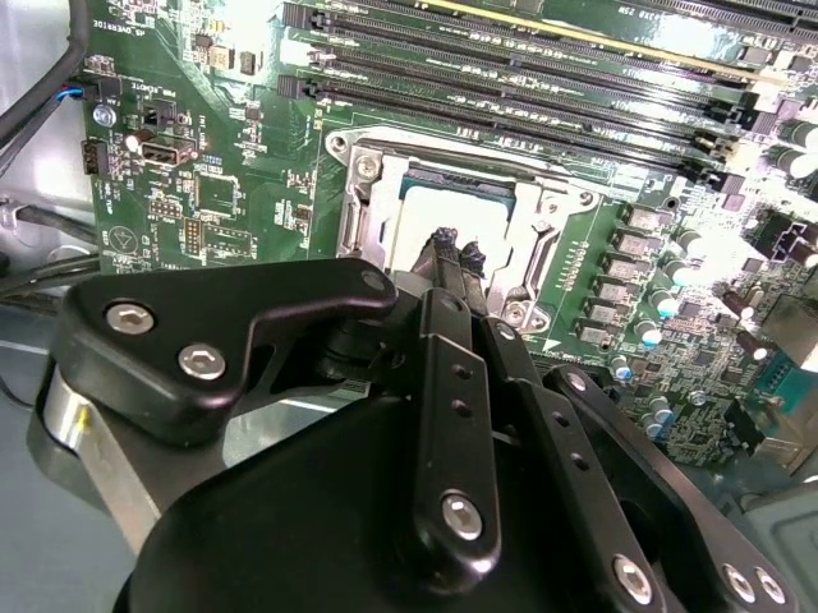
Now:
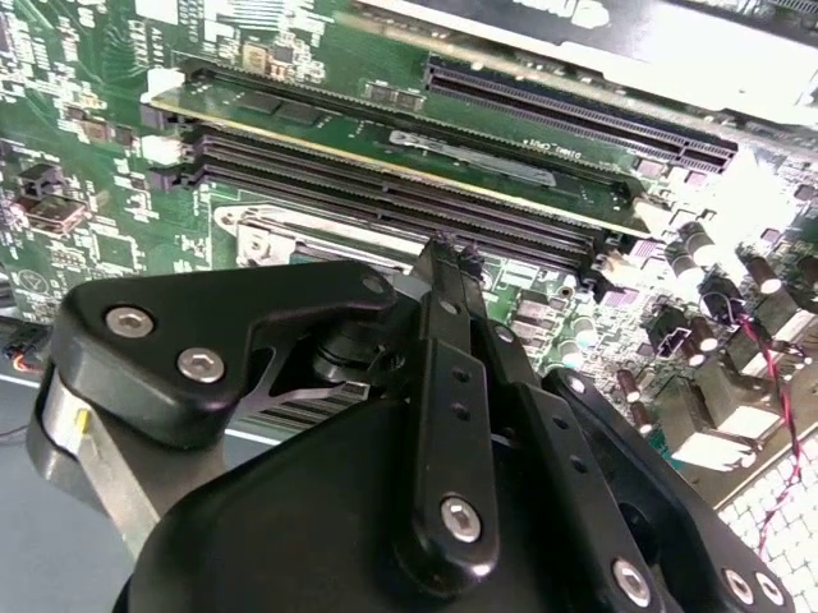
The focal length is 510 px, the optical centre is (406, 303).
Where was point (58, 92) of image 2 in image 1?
[188, 20]
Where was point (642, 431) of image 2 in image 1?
[756, 356]
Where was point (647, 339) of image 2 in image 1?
[754, 251]
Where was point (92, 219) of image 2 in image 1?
[198, 158]
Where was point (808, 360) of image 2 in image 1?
out of view
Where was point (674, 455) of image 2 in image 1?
[804, 364]
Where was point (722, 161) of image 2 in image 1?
out of view
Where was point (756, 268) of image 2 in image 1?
out of view
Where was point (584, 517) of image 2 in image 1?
on the gripper
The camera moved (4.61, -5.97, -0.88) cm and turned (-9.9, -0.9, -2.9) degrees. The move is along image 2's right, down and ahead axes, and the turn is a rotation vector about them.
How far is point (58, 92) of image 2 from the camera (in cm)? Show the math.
In image 1: (188, 20)
Lens distortion: small
Corrected for the turn = (188, 20) rotated by (9.9, 0.9, 2.9) degrees = (189, -119)
Shift in y = -119 - 92 = -211 px
Pixels from centre = -119 - 303 = -422 px
Depth = (focal length * move down - pixels from centre * move ahead) / shift = (510 * (-5.97) - (-422) * (-0.88)) / (-211) = (-3044.7 - 371.36) / (-211) = -3416.06 / (-211) = 16.2 cm
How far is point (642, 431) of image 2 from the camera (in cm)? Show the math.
In image 1: (756, 356)
Lens distortion: small
Corrected for the turn = (756, 356) rotated by (9.9, 0.9, 2.9) degrees = (765, 286)
Shift in y = 286 - 431 = -145 px
Pixels from centre = 286 - 303 = -17 px
Depth = (focal length * move down - pixels from centre * move ahead) / shift = (510 * (-5.97) - (-17) * (-0.88)) / (-145) = (-3044.7 - 14.96) / (-145) = -3059.66 / (-145) = 21.1 cm
